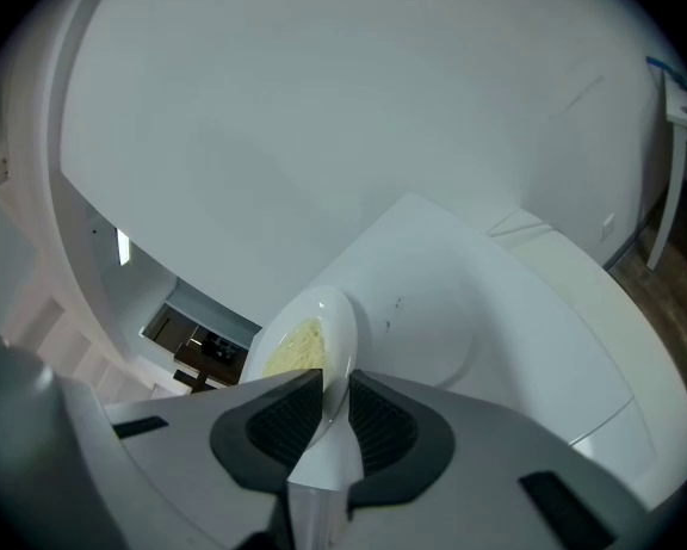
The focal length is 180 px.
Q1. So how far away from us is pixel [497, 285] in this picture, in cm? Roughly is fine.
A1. about 9 cm

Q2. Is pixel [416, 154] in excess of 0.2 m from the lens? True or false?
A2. true

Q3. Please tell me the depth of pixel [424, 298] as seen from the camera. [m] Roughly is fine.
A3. about 0.12 m

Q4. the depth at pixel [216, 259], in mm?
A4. about 438 mm

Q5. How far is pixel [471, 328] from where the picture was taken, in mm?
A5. about 85 mm

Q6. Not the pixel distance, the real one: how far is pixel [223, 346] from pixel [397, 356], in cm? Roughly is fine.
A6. about 546 cm

